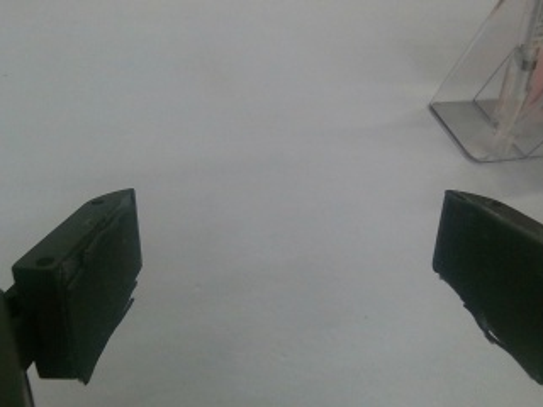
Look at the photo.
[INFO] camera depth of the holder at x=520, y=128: 223 mm
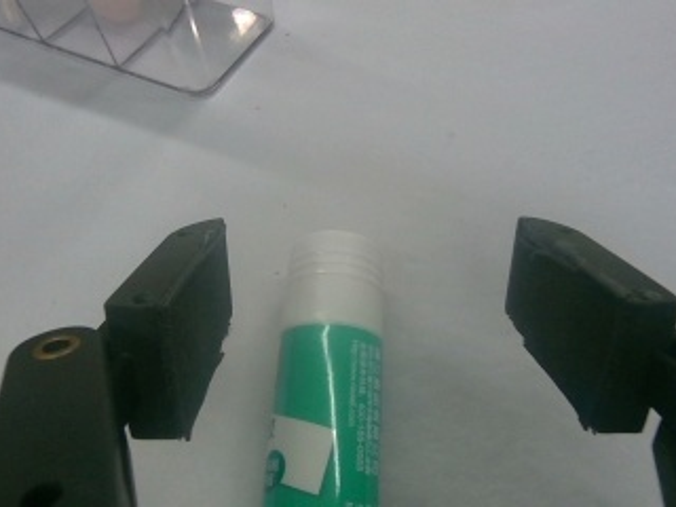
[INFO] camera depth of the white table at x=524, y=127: 171 mm
